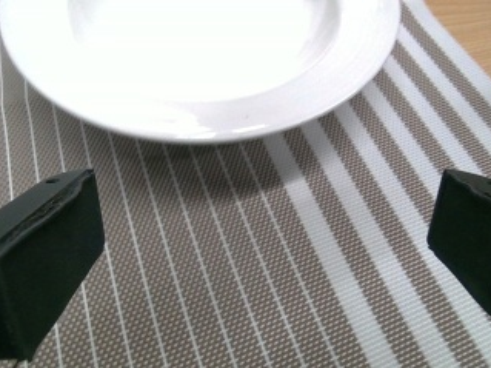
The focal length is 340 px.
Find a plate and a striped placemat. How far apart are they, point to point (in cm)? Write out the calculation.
Plate: pixel (176, 71), depth ≈ 19.1 cm
Striped placemat: pixel (268, 268), depth ≈ 14.9 cm
Offset across the image ≈ 11.4 cm
Depth offset = 19.1 - 14.9 = 4.2 cm
Total distance = sqrt(offset across the image^2 + depth offset^2) = sqrt(11.4^2 + 4.2^2) = 12.1 cm
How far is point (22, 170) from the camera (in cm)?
16.7
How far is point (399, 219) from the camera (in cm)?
16.1
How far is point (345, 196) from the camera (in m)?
0.166
